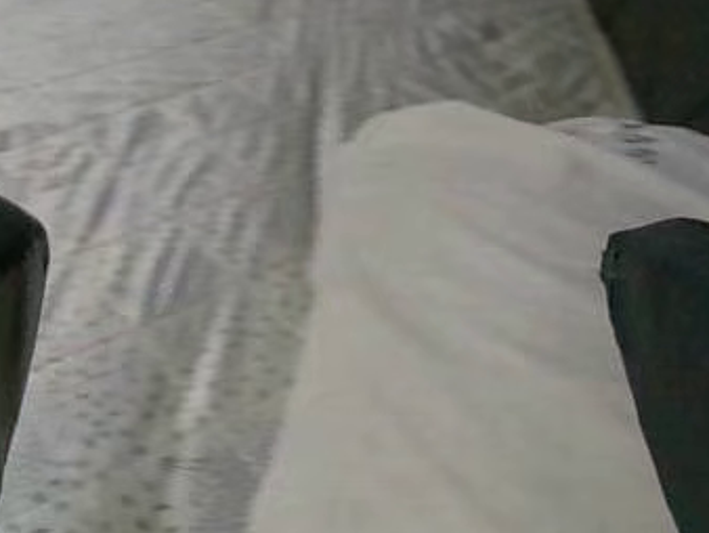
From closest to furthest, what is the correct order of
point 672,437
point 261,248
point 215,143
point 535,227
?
1. point 672,437
2. point 535,227
3. point 261,248
4. point 215,143

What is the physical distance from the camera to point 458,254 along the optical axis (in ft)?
1.524

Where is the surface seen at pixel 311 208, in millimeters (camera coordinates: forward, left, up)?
(735, 38, 50)

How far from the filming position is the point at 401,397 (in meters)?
0.395

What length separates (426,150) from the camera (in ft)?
1.932

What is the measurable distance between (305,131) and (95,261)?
0.265 meters

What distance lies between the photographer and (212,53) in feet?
3.076

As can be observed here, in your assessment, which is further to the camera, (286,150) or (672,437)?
(286,150)

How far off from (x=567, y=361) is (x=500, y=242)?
97mm

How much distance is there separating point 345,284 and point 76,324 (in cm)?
22.7

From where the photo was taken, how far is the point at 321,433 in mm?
405

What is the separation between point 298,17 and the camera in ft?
3.355

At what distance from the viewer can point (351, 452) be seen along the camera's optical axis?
38.5 cm

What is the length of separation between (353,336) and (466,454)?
0.104 metres

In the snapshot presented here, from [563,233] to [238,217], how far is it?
1.073 feet

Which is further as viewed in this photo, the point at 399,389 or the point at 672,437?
the point at 399,389

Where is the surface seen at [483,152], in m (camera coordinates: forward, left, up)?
(0.558, -0.081, 0.074)

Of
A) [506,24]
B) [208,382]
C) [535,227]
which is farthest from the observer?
[506,24]

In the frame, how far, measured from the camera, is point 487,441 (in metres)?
0.361

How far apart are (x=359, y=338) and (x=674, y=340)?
13.62 inches

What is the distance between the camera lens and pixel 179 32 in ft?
3.198

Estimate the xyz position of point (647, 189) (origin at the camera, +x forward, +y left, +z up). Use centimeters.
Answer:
(49.5, -16.1, 4.3)

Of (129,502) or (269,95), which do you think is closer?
(129,502)
